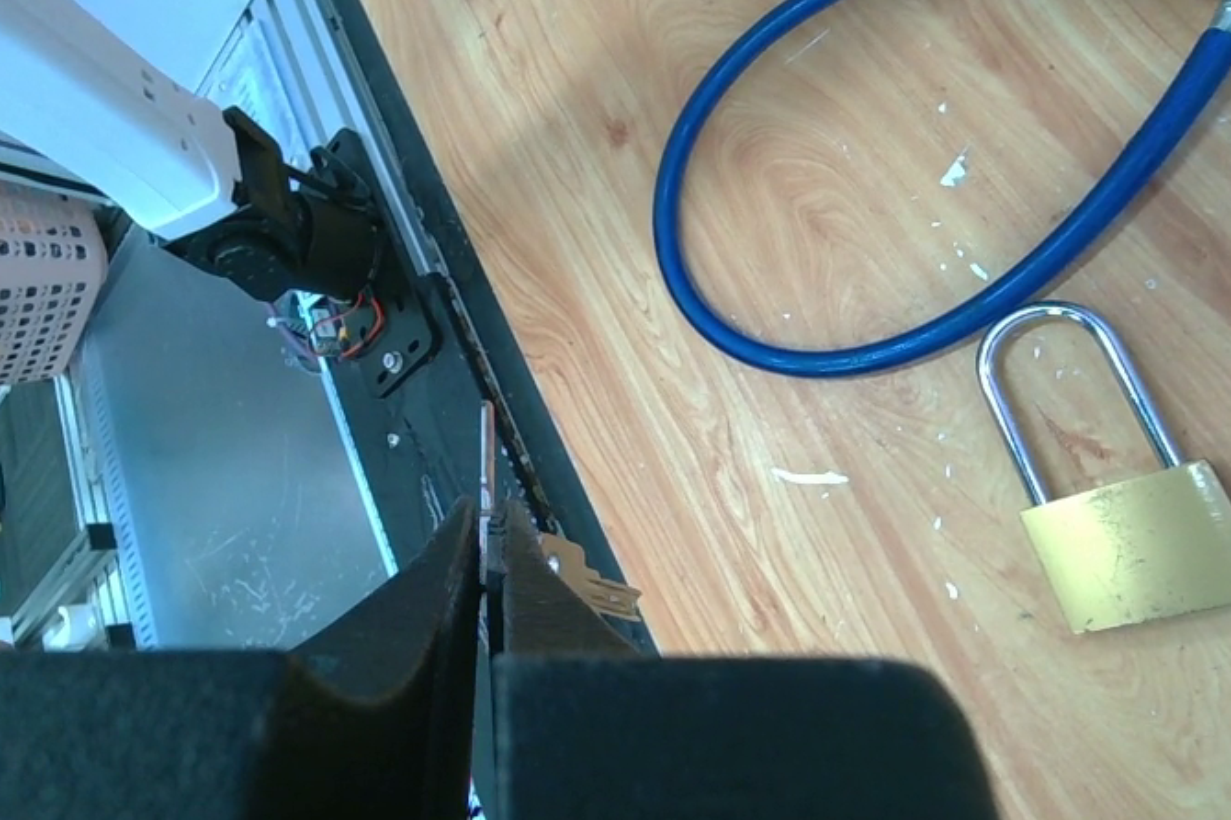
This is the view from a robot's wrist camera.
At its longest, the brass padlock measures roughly 115 millimetres.
